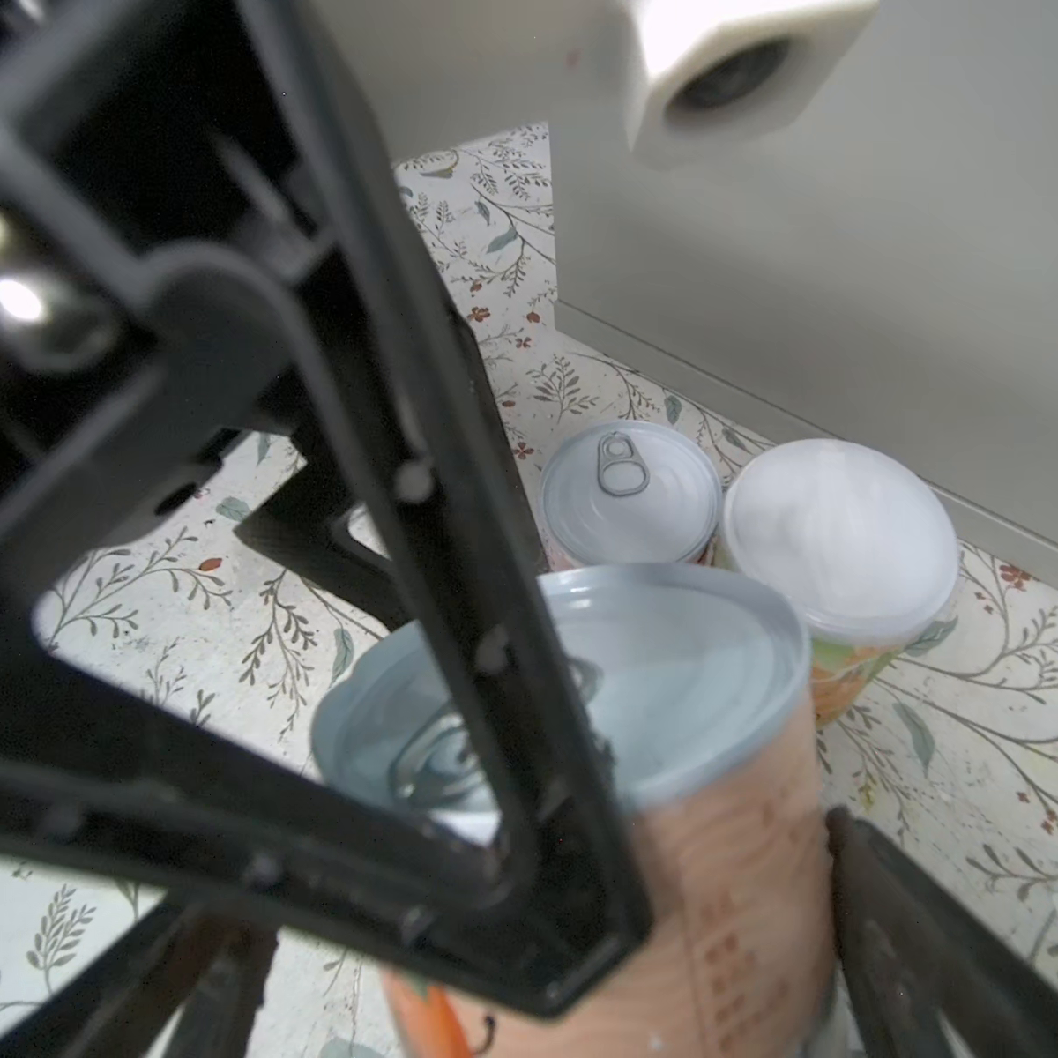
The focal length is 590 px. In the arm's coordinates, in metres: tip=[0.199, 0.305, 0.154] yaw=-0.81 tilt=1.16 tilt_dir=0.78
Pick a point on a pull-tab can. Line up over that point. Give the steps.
Pull-tab can: at (681, 641)
Where the gripper would land: (553, 853)
Error right in the image ≈ 0.021 m
Error up in the image ≈ 0.023 m
Image right, in the arm's axes = (cos(yaw), sin(yaw)) = (cos(-0.81), sin(-0.81)) = (0.689, -0.724)
Image up, in the arm's axes = (-sin(yaw), cos(yaw)) = (0.724, 0.689)
Move = error right × image right + error up × image up = 0.021 × (0.689, -0.724) + 0.023 × (0.724, 0.689) = (0.031, 0.001) m
Goal = tip + move = (0.199, 0.305) + (0.031, 0.001) = (0.230, 0.306) m
Distance to move = √(0.031² + 0.001²) = 0.031 m
Lined up before moving (within 0.02 m)? 0.031 ≥ 0.02, so no
